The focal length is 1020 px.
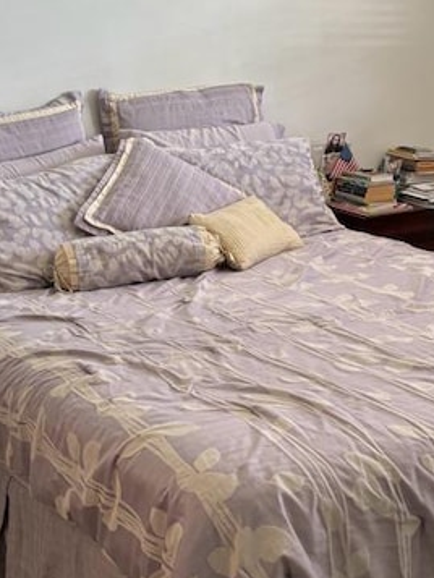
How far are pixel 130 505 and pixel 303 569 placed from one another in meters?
0.38

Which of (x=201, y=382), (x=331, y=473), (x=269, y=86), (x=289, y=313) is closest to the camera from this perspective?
(x=331, y=473)

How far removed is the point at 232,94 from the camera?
151 inches

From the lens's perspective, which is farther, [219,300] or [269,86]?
[269,86]

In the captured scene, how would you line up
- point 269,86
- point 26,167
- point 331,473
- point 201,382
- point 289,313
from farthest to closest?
1. point 269,86
2. point 26,167
3. point 289,313
4. point 201,382
5. point 331,473

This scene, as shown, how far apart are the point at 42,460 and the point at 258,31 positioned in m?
2.34

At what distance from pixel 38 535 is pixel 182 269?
1075 mm

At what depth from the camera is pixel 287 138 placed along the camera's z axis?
3.89 metres

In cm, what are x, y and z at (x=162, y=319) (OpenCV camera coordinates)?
(-14, 8, 269)

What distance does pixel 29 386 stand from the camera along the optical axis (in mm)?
2299

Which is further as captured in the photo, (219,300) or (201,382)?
(219,300)

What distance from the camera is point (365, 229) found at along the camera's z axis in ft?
13.1

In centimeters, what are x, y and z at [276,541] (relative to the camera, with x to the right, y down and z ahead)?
(10, 41, 164)

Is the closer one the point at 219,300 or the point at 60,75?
the point at 219,300

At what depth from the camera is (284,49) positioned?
4.07 m

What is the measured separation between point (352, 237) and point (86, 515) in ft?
6.03

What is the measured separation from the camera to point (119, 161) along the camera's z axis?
3.35 meters

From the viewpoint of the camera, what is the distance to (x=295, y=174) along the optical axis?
3624 millimetres

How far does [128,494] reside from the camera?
6.13ft

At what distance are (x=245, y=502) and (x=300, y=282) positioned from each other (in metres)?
1.46

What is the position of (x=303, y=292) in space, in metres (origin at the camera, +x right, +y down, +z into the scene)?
(0.25, 0.01, 2.94)

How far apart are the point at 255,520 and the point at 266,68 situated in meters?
2.69

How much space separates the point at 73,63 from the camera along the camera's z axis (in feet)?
11.8
